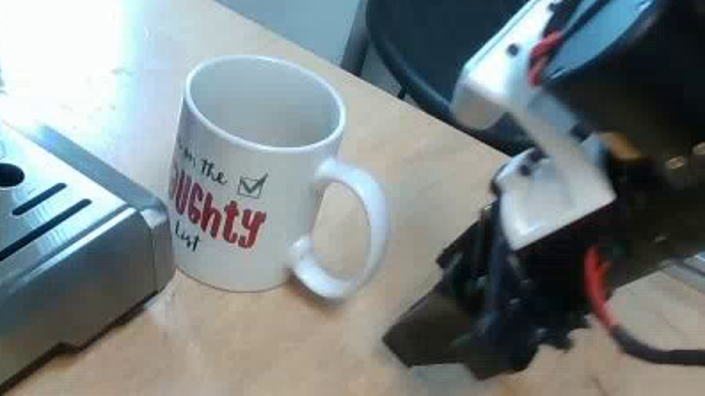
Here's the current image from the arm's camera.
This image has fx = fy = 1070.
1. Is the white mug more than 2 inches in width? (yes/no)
Yes
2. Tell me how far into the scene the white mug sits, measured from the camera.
About 22.3 inches
